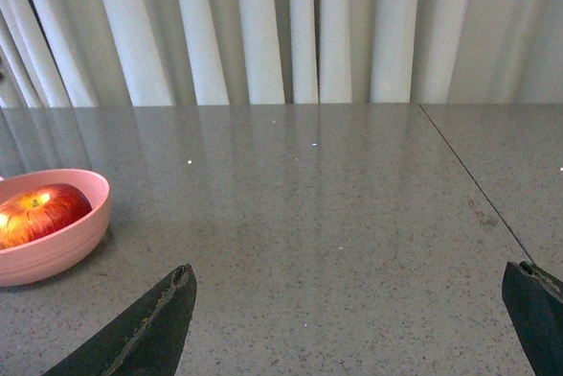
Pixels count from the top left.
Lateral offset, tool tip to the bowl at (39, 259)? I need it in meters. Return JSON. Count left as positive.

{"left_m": 0.210}

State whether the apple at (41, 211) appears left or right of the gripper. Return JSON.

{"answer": "left"}

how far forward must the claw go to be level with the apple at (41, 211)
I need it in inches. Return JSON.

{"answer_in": 7.3}

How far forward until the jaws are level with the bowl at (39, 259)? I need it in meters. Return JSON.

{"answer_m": 0.142}

